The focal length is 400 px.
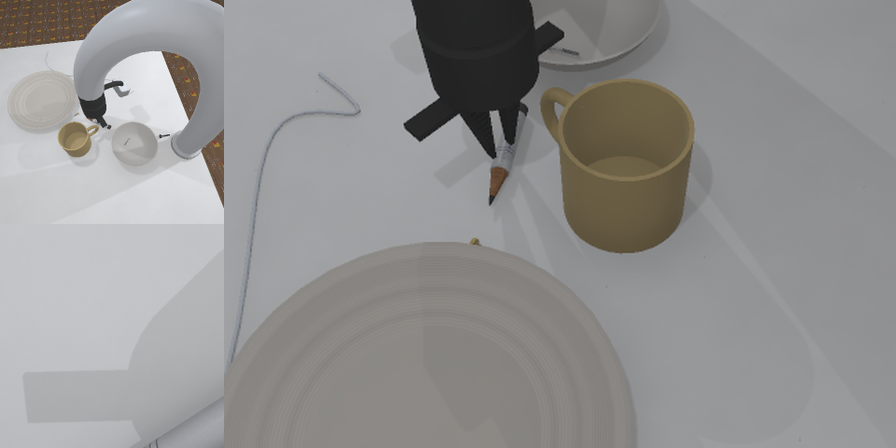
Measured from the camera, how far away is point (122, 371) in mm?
135

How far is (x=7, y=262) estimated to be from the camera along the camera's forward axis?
12.6 centimetres

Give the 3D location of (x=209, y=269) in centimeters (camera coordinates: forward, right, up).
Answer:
(12.2, 3.0, 2.1)

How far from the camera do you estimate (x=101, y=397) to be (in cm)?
13.8

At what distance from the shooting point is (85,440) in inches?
5.67

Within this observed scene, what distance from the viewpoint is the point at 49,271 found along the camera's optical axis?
12.6cm

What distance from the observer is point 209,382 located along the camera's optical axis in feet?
0.44

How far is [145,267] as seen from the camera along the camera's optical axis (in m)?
0.12

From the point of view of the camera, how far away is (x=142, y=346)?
13.1 centimetres

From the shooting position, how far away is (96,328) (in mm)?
131
